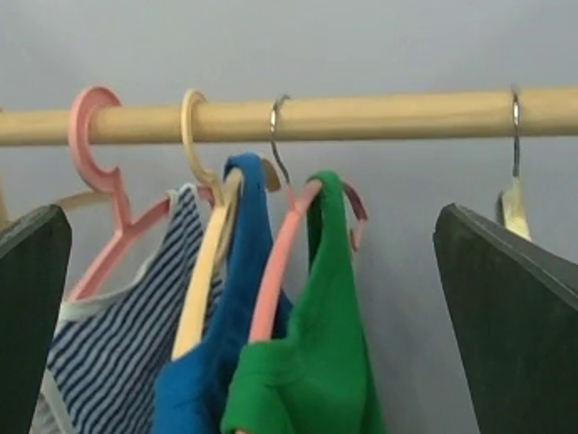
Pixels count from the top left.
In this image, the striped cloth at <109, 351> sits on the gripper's left.
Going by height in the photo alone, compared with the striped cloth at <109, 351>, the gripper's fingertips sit higher.
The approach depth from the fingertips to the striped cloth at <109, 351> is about 4 inches.
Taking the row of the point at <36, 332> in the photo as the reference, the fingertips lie above it.
